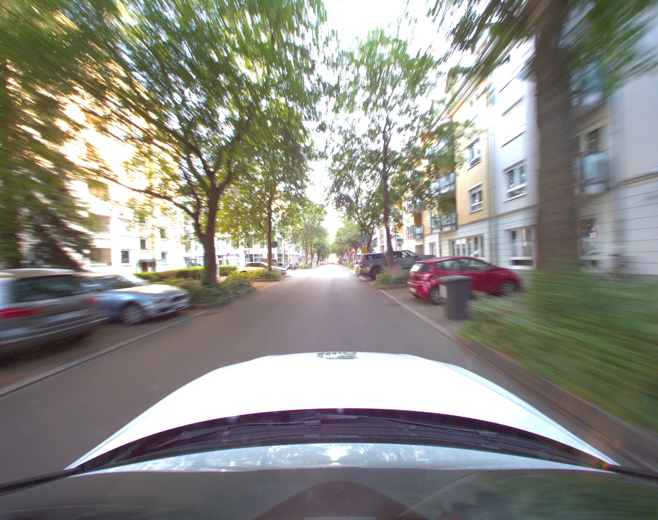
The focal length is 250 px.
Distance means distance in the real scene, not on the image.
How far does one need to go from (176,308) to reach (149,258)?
957 inches

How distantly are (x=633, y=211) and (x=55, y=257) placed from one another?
22.4 meters

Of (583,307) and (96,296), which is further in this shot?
(96,296)

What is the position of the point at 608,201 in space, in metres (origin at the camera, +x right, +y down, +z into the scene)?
(8.86, -1.81, 7.95)

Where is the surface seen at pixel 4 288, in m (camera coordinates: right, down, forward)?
(-5.45, 0.49, 4.07)

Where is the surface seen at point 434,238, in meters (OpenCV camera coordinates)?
(8.88, -1.78, 21.73)

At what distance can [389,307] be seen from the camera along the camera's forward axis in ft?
25.5

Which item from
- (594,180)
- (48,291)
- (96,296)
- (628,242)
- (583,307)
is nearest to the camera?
(583,307)

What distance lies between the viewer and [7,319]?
3.91 m

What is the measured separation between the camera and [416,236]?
80.1 feet

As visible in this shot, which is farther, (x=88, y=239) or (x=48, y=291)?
(x=88, y=239)

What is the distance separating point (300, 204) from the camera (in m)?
14.0

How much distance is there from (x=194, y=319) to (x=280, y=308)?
2.52 meters

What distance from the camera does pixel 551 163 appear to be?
3.24 meters

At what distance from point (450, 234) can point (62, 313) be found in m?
20.0

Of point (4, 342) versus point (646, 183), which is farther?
point (646, 183)

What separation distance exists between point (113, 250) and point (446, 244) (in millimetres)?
28400

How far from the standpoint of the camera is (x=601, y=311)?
285 cm

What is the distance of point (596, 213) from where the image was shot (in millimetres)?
8405

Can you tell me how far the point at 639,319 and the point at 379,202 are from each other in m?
13.8

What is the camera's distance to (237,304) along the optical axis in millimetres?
9373

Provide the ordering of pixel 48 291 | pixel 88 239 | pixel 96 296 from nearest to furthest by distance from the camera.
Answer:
pixel 48 291 < pixel 96 296 < pixel 88 239

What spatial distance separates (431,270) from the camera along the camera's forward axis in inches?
317
